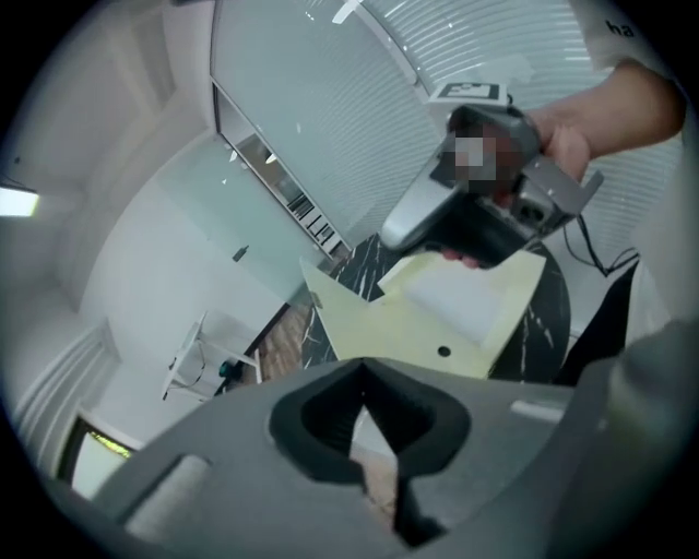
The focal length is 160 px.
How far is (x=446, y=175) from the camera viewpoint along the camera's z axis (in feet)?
0.262

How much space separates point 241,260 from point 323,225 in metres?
1.341

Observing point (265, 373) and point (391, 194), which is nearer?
point (391, 194)

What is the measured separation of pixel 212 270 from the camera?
1602mm

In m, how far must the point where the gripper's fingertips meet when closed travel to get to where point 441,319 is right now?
0.303

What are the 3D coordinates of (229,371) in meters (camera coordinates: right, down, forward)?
(-1.778, 1.352, 1.826)

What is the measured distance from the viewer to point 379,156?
0.620 meters

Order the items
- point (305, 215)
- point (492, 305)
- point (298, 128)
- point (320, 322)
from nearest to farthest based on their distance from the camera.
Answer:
point (492, 305) → point (320, 322) → point (298, 128) → point (305, 215)

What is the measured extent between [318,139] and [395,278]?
83.1 centimetres

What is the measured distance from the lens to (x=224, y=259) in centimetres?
166.2

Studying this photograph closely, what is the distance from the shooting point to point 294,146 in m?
0.838

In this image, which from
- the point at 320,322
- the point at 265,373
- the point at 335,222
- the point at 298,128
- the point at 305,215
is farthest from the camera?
the point at 305,215

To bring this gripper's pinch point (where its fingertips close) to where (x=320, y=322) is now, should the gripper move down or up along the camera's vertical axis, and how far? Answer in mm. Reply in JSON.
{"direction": "down", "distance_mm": 111}

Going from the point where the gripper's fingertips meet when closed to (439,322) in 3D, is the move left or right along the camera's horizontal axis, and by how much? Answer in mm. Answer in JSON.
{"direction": "right", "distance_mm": 182}

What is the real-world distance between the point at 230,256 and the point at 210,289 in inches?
20.66

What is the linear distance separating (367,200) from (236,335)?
2339 millimetres

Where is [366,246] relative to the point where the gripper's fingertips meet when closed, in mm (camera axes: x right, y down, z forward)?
(45, -197, 646)

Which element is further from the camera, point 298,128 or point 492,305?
point 298,128

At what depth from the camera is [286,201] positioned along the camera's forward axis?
80.33 inches

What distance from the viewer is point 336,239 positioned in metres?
2.644

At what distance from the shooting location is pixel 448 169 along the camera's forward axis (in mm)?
79

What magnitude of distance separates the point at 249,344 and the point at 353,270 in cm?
225.7

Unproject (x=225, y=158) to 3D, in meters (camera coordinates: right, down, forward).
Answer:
(-1.471, -1.348, 1.347)

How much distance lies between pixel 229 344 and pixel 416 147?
109.18 inches

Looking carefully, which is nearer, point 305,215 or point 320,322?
point 320,322

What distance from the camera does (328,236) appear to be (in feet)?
8.645

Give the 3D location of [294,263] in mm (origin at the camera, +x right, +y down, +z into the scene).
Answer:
(-811, -179, 2128)
